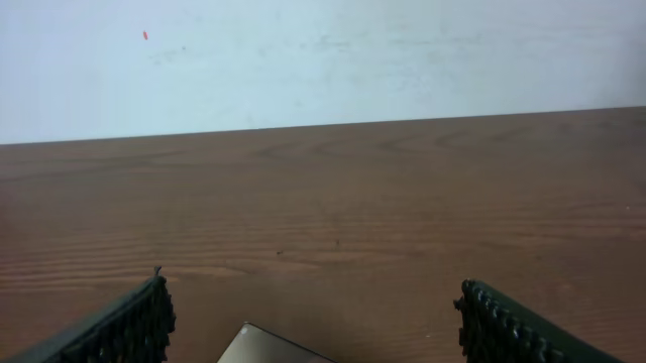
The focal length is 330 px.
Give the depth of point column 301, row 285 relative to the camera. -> 30.0 cm
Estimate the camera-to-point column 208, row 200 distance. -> 41.7 cm
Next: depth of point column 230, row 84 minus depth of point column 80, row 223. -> 17.9 cm
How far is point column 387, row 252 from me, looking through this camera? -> 33.5 cm
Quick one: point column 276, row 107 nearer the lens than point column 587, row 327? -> no
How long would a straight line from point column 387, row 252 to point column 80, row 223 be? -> 35.3 cm
